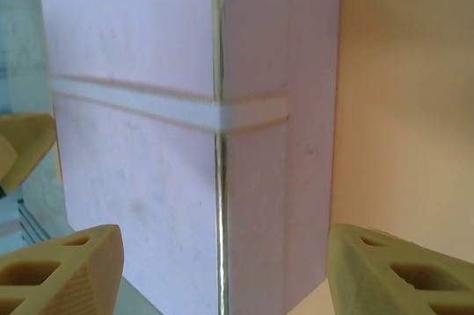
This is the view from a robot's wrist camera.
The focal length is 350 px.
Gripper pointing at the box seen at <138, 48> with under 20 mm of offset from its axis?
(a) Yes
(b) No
(b)
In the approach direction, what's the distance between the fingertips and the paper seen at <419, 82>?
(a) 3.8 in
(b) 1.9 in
(b)
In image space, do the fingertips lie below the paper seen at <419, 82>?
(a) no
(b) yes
(b)
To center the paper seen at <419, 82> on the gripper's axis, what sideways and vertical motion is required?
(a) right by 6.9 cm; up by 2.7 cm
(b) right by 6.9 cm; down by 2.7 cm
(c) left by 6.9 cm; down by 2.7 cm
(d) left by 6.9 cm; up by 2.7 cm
(a)
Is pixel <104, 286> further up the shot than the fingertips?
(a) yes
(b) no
(b)
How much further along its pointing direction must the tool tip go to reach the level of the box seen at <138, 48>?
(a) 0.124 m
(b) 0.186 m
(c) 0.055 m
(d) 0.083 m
(c)
